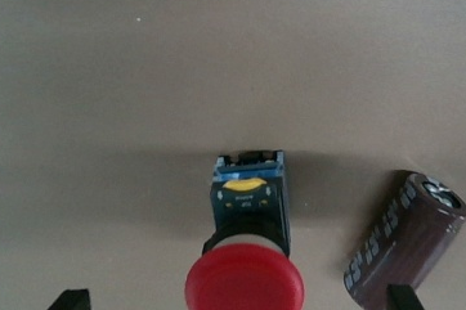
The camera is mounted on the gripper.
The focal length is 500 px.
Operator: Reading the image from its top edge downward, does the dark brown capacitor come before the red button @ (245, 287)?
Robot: yes
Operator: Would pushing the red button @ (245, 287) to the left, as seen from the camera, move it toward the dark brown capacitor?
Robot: no
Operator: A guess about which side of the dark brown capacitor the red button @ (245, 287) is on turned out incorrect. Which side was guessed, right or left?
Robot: right
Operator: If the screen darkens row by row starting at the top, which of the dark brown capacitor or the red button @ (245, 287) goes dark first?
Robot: the dark brown capacitor
